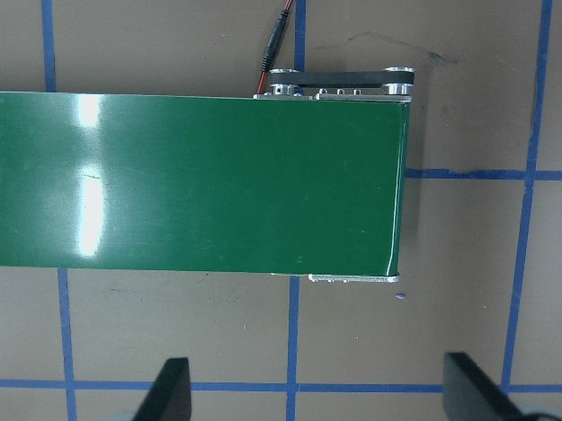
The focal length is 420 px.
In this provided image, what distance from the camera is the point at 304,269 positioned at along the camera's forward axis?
36.8cm

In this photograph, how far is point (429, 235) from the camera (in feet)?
1.423

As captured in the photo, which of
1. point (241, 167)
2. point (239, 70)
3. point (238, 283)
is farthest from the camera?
point (238, 283)

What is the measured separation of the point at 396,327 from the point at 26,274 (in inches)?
15.72

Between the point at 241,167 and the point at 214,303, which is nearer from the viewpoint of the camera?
the point at 241,167

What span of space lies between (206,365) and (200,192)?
211 mm

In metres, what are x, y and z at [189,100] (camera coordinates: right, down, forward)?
(-0.076, -0.091, 0.346)

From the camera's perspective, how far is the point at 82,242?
0.365 metres

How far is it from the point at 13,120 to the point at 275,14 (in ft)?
0.824

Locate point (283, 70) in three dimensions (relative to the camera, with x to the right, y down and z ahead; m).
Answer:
(0.002, -0.122, 0.362)

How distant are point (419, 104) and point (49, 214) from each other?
1.177 ft

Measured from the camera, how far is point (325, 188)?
0.359 m

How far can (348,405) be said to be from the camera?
0.467 metres

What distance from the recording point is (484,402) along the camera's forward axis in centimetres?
11.4

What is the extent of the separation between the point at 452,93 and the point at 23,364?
0.538m

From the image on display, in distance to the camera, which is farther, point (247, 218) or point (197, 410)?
point (197, 410)

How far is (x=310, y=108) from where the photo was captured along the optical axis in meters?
0.346

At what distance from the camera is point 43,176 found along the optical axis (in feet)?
1.173

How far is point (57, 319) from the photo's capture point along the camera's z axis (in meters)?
0.449

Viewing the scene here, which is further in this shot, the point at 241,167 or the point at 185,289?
the point at 185,289

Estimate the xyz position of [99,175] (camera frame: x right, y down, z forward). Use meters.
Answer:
(-0.156, -0.030, 0.358)

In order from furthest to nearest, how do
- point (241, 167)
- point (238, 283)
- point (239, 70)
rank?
point (238, 283), point (239, 70), point (241, 167)

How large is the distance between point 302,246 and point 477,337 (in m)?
0.240
